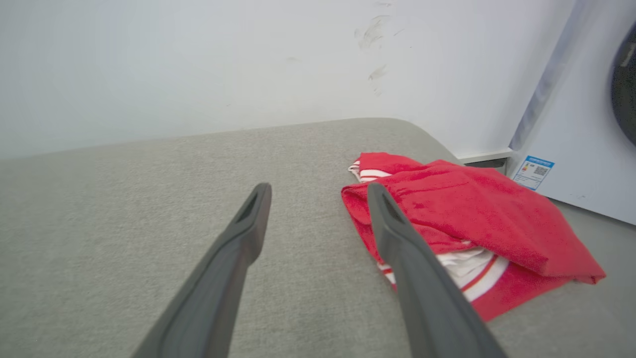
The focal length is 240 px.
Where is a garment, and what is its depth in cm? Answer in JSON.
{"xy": [472, 213], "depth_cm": 20.1}
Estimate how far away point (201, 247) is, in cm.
21.5
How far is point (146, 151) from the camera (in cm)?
36.4
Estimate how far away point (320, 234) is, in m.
0.227
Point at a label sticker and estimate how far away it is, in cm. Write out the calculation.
Location: (533, 172)
Edges: (522, 164), (544, 178)
Size in the image = √((544 - 522)² + (178 - 164)²) = 26 px
Real size ≈ 7.8 cm
Depth = focal length · real size / size in the image = 240 · 7.8 / 26 = 72.0 cm
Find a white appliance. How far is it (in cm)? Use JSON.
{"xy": [582, 124], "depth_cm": 58.8}
